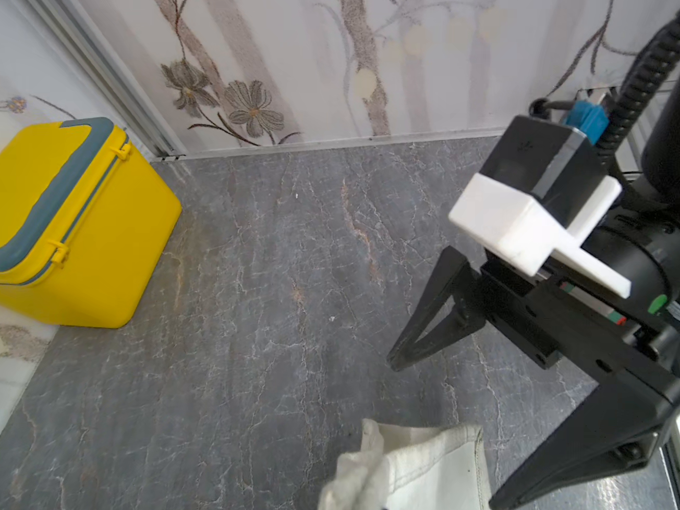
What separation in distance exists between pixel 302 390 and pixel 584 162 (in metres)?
0.317

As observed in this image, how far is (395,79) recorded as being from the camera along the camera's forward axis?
478mm

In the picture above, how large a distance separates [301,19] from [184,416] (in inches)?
17.74

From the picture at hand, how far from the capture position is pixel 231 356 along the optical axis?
39.3 centimetres

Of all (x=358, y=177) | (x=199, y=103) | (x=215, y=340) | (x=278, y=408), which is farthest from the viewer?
(x=199, y=103)

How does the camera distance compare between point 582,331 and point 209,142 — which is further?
point 209,142

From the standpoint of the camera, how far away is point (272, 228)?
0.465 m

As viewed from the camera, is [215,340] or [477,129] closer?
[215,340]

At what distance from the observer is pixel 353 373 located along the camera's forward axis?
355 millimetres

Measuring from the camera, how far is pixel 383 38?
44.3 cm

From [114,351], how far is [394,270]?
0.345 meters

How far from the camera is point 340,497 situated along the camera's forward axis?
0.081 metres

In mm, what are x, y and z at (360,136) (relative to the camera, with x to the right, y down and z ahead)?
(35, -174, 558)

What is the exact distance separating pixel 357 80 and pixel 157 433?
18.39 inches

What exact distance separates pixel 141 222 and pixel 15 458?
10.86 inches

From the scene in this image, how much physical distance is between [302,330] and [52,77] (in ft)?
1.471

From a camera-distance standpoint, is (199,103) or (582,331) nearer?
(582,331)

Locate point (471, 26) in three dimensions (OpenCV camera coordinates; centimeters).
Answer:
(15.9, -25.6, 42.1)

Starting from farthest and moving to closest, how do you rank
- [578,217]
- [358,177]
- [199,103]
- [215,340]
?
[199,103], [358,177], [215,340], [578,217]

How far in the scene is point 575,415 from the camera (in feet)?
0.442

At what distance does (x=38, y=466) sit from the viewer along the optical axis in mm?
390

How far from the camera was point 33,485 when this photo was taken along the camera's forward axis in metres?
0.381

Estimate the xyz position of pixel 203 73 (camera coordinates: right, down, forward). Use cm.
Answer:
(-19.0, -23.8, 51.2)
